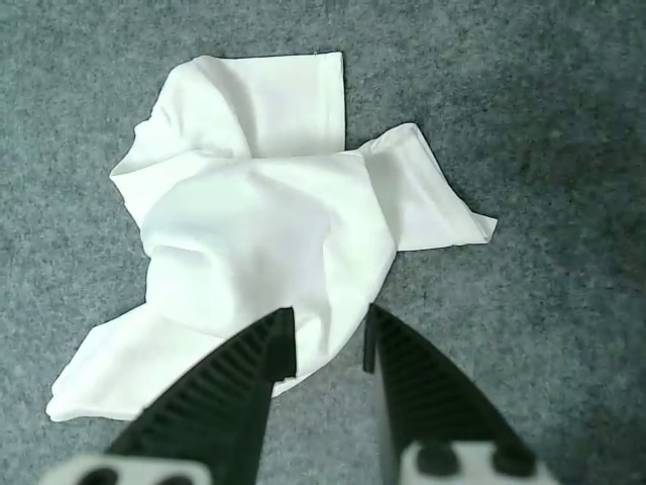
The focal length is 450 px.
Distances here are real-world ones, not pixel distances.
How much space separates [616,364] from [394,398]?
21.6cm

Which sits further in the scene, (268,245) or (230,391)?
(268,245)

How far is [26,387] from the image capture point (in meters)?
0.34

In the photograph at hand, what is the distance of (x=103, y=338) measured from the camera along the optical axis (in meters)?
0.27

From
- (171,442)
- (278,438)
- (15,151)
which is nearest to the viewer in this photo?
(171,442)

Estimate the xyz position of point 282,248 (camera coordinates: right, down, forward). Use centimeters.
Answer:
(-2.0, 0.2, 23.3)

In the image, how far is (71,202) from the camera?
0.33m

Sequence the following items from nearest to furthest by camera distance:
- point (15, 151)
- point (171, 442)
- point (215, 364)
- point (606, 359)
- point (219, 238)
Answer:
point (171, 442)
point (215, 364)
point (219, 238)
point (606, 359)
point (15, 151)

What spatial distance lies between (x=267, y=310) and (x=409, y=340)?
0.13 meters

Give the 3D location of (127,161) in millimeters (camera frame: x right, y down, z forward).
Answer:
(-128, -55, 303)

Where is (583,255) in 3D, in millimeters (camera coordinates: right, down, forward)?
(145, 6, 252)

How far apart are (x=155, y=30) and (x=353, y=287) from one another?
0.22 metres

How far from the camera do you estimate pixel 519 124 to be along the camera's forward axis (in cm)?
25.8

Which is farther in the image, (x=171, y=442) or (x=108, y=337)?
(x=108, y=337)

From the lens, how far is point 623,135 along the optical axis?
24.6 centimetres

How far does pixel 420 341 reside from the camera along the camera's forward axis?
11.5 centimetres

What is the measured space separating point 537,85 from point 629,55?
49mm

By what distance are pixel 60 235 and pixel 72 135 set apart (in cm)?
7.2

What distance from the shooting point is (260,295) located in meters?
0.23

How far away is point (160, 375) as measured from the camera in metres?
0.27

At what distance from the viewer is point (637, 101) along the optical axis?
0.802 feet

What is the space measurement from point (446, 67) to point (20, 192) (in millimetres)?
308

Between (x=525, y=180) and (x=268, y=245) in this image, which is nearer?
(x=268, y=245)
